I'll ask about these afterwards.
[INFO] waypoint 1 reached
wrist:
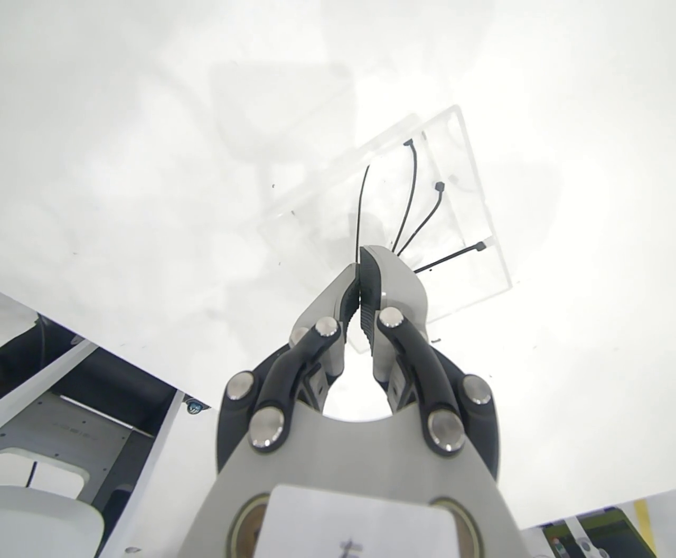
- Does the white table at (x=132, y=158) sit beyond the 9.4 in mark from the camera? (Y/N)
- N
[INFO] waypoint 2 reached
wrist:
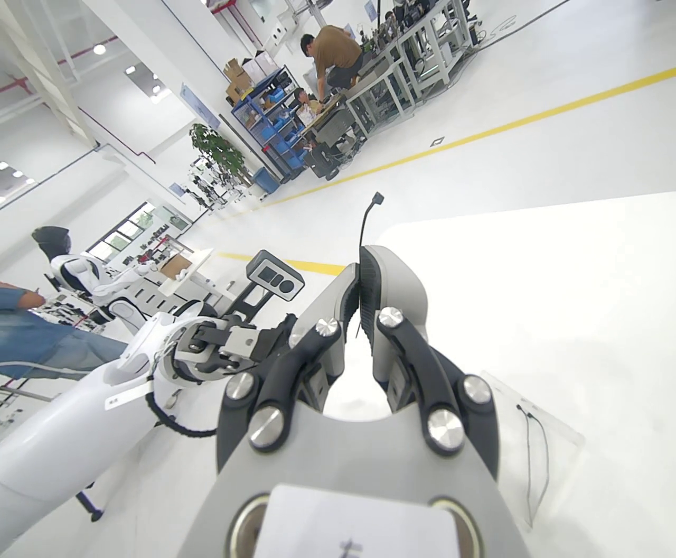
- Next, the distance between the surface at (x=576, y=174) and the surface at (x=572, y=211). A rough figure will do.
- around 49 in
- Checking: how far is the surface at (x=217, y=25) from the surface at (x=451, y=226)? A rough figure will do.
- around 228 in
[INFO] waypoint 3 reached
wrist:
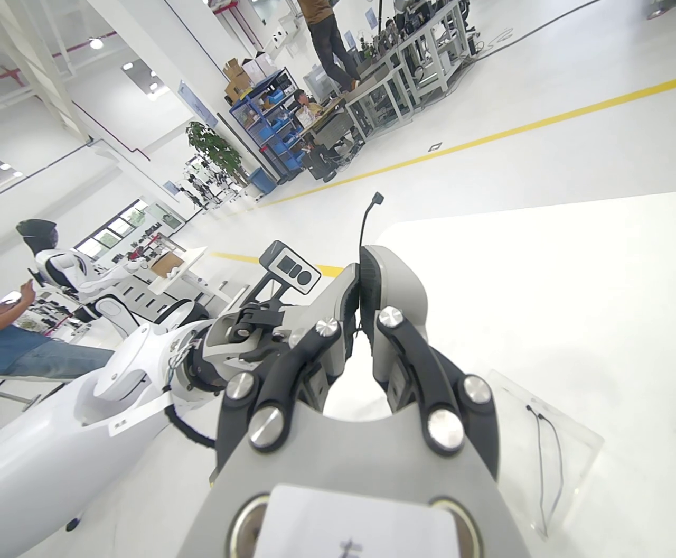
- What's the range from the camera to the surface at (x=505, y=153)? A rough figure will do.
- around 68 in
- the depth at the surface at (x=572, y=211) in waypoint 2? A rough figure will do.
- around 15 in
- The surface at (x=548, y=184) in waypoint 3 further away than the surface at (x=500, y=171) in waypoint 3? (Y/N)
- N
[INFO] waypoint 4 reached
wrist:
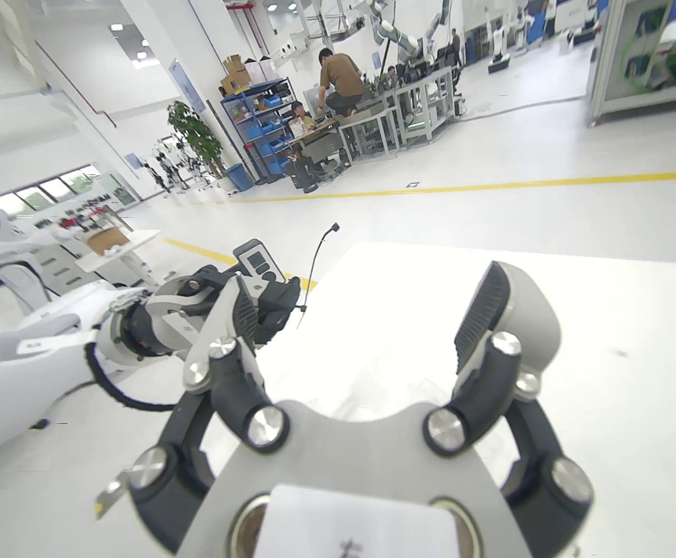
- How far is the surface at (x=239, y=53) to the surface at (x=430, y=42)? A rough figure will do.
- around 130 in
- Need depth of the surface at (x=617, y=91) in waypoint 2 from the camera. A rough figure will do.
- around 57 in
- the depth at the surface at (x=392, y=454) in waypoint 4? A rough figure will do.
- around 2 in
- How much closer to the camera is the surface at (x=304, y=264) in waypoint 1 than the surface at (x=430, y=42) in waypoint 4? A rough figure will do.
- 128 in
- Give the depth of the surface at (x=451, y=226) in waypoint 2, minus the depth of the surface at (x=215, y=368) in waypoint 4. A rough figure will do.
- 17 in
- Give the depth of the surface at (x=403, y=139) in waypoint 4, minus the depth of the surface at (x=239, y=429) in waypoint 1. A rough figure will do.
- 143 in
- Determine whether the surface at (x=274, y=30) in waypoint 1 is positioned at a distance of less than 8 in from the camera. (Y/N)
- Y
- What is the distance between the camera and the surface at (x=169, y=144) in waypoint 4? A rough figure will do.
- around 218 in
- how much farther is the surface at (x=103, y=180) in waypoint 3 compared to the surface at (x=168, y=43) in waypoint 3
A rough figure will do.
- around 58 in
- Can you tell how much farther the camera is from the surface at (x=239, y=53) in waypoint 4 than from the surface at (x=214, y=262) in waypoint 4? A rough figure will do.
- around 62 in
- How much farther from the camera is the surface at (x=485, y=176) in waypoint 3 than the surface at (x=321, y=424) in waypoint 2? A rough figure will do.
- 64 in
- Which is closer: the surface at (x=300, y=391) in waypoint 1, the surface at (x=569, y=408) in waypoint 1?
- the surface at (x=300, y=391) in waypoint 1
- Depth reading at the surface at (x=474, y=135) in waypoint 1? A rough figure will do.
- around 5 in
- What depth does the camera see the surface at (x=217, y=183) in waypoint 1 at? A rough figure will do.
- around 5 in
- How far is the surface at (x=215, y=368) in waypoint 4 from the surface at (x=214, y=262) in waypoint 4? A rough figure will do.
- around 117 in
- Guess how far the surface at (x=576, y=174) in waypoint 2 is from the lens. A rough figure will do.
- around 49 in
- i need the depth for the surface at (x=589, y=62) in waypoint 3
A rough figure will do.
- around 75 in
